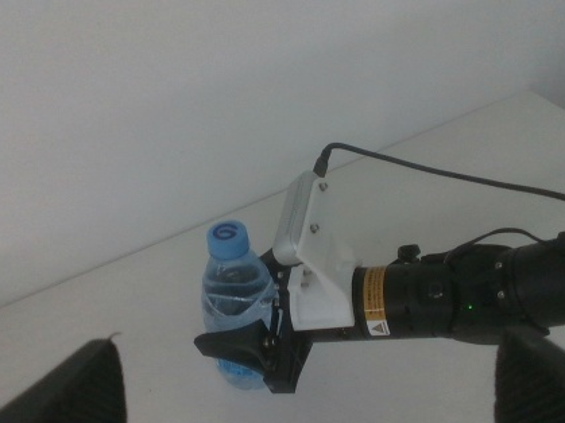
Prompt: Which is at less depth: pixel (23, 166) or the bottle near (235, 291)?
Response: bottle near (235, 291)

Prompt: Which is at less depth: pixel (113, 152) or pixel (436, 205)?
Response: pixel (113, 152)

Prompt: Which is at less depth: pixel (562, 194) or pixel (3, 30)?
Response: pixel (3, 30)

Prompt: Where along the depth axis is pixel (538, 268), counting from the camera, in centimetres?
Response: 37.8

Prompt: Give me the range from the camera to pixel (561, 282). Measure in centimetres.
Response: 36.6

